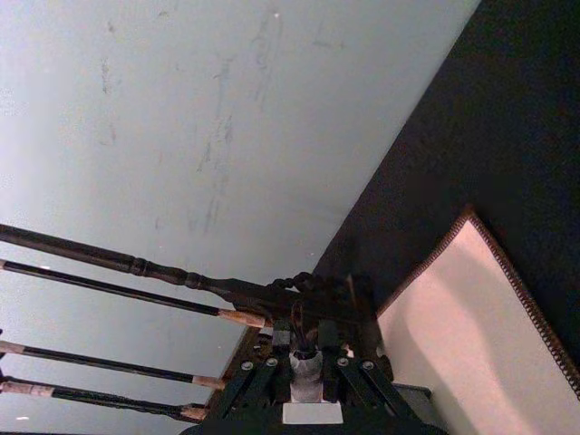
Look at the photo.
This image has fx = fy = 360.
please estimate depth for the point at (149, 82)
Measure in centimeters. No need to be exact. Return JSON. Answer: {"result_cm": 33}
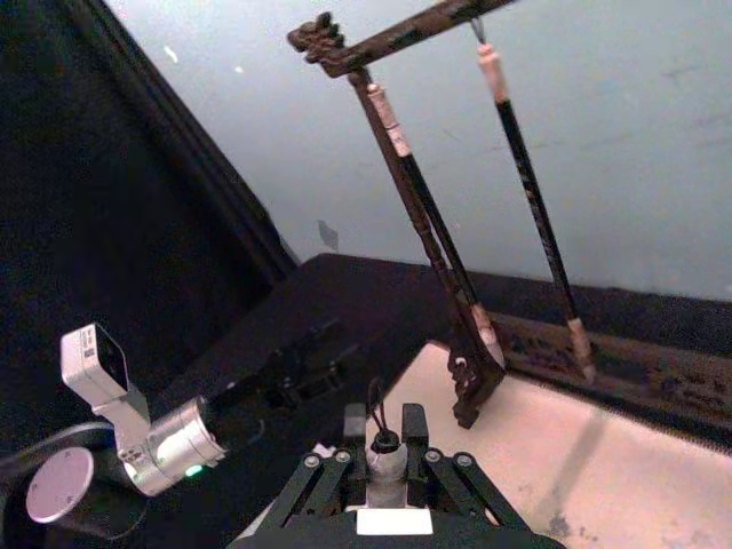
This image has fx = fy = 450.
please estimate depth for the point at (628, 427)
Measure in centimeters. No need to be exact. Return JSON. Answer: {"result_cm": 36}
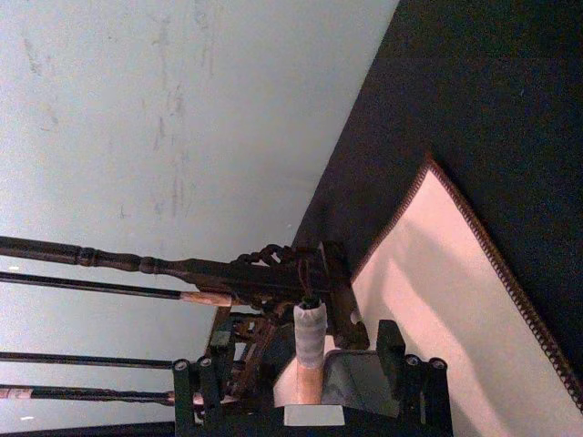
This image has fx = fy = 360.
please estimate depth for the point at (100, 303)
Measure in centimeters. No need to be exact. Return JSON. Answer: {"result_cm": 56}
